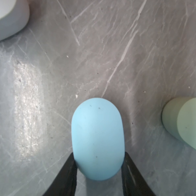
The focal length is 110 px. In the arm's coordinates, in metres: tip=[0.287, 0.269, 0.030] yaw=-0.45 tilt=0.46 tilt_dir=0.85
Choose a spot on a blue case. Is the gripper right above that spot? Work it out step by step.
Blue case: at (97, 135)
Where the gripper would land: (98, 157)
Error right in the picture ≈ -0.002 m
Error up in the picture ≈ 0.023 m
Picture right, in the arm's axes = (cos(yaw), sin(yaw)) = (cos(-0.45), sin(-0.45)) = (0.900, -0.435)
Picture up, in the arm's axes = (-sin(yaw), cos(yaw)) = (0.435, 0.900)
Move = error right * picture right + error up * picture up = -0.002 * (0.900, -0.435) + 0.023 * (0.435, 0.900) = (0.008, 0.022) m
Goal = tip + move = (0.287, 0.269) + (0.008, 0.022) = (0.295, 0.291) m
Distance to move = sqrt(0.008^2 + 0.022^2) = 0.023 m
Lined up (within 0.02 m)? 0.023 >= 0.02, so no
